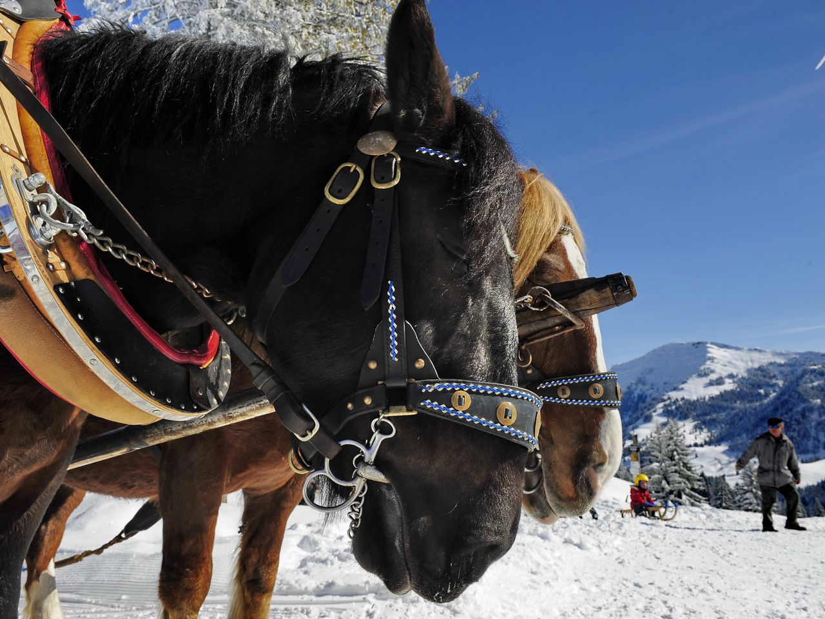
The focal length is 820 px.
Prompt: What's the depth to the wooden shaft? Report lengths in m.
Response: 1.688 m.

Prompt: Measure how far the leather strap at column 312, row 233 and the metal chain at column 90, row 232 are from each other. Report lengths in m.
Response: 0.286 m.

Prompt: The leather bridle at column 394, row 336 is how far from the camera? Report lengths in m.
Response: 1.068 m.

Prompt: Check whether the distance from the camera to point column 440, row 150 exceeds 0.5 m.
Response: Yes.

Prompt: Roughly how far is point column 447, row 386 from the leather bridle at column 394, row 336 in the actual scene? Report lengths in m.
Response: 0.095 m.

Prompt: Estimate the distance between the camera and the metal chain at column 90, row 232. Report lengths in m.
Response: 1.061 m.

Prompt: what's the real distance the wooden shaft at column 169, row 430 to point column 202, row 141
Report lengths in m.
Response: 0.744 m.

Prompt: how far away is the leather strap at column 312, row 233 from the camera in this shot
Report lengths in m.
Response: 1.106 m.

